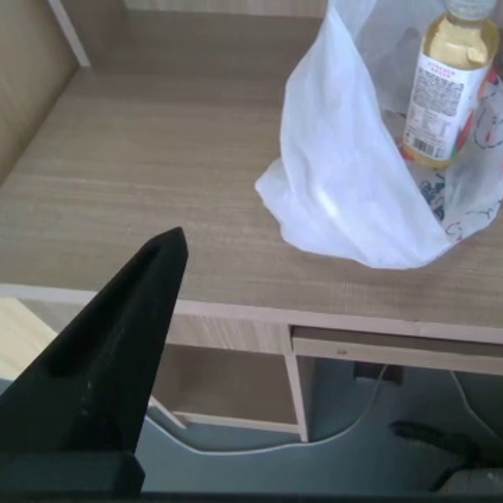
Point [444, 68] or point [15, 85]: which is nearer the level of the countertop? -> Point [15, 85].
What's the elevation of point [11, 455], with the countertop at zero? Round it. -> 11 inches.
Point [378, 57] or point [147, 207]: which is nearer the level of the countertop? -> Point [147, 207].
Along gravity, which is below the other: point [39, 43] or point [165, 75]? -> Point [165, 75].
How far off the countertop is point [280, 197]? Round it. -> 2 inches.
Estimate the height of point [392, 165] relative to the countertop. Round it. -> 4 inches.
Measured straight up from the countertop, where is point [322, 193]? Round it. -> 3 inches.
